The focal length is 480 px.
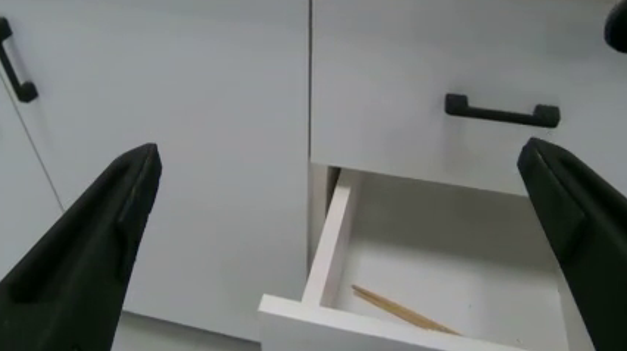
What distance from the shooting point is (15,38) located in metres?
0.538

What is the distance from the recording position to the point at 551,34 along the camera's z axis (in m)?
0.414

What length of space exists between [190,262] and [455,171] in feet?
1.363

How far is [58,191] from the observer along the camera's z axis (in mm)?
689

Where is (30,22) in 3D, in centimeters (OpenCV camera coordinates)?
(-30.7, -16.6, 52.1)

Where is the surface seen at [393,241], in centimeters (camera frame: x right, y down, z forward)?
(11.4, 9.5, 68.7)

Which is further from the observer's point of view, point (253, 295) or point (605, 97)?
point (253, 295)

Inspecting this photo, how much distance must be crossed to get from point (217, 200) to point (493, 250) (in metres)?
0.391

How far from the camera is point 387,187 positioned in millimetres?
758

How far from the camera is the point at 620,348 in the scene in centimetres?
9.0

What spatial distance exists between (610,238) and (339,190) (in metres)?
0.481

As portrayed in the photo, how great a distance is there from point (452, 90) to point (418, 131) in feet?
0.184

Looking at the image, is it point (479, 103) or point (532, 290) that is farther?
point (532, 290)

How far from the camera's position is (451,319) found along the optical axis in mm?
600

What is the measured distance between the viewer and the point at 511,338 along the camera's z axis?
1.909ft

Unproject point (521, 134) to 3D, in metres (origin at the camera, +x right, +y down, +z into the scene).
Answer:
(0.205, -0.040, 0.477)

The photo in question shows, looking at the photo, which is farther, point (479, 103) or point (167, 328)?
point (167, 328)

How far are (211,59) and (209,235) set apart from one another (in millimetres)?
272

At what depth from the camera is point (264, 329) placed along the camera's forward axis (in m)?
0.425

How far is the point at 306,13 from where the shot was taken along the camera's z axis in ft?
1.463

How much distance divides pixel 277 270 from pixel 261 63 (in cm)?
32.2

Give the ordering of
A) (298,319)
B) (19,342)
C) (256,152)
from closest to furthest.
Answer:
(19,342) → (298,319) → (256,152)

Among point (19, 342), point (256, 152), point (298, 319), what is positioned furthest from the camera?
point (256, 152)
